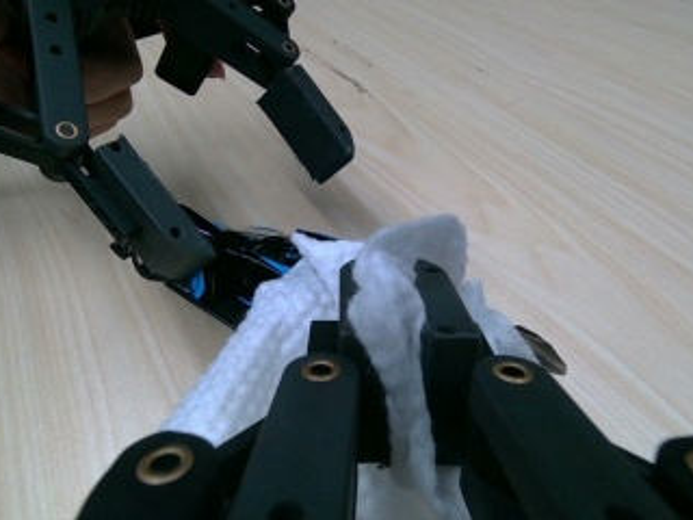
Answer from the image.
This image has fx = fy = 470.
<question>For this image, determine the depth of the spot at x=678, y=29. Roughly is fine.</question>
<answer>Somewhere near 0.35 m.</answer>
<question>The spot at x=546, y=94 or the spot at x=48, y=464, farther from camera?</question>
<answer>The spot at x=546, y=94 is farther.</answer>
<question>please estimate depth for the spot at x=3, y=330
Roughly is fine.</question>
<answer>It's about 0.20 m away.</answer>
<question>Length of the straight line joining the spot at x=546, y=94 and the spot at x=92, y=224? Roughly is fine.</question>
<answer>0.28 m or so.</answer>
